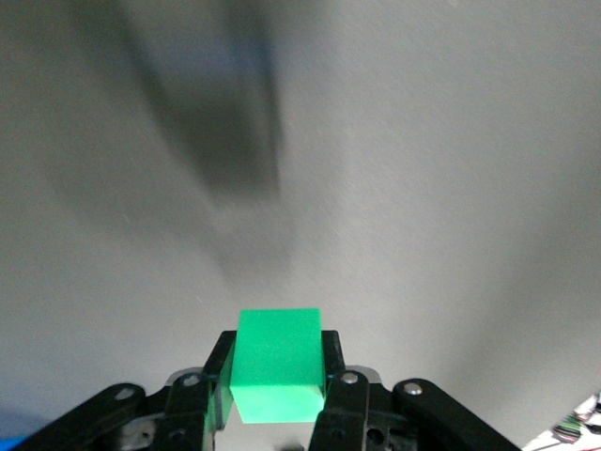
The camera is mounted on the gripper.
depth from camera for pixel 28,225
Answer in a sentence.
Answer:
Pixel 28,225 sits about 19.3 cm away.
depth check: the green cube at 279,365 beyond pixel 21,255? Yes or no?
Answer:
no
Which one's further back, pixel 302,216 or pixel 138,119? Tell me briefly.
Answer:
Farther: pixel 302,216
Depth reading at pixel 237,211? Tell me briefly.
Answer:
19.4 cm.
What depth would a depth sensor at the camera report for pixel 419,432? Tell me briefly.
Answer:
Close to 9.9 cm.
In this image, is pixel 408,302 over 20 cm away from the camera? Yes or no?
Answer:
yes
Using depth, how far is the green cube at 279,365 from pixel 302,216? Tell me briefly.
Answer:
Around 8.8 cm, point to point.
